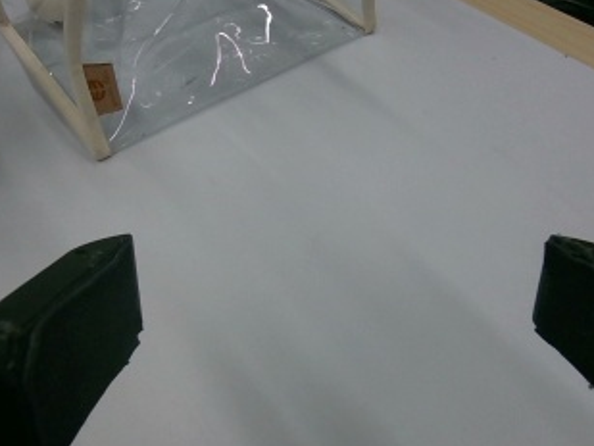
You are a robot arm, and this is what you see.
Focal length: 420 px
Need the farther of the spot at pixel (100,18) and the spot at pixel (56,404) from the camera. the spot at pixel (100,18)
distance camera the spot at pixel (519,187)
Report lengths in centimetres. 25.8 cm
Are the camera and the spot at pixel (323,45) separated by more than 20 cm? yep
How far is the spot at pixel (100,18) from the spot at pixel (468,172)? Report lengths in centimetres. 34.1 cm
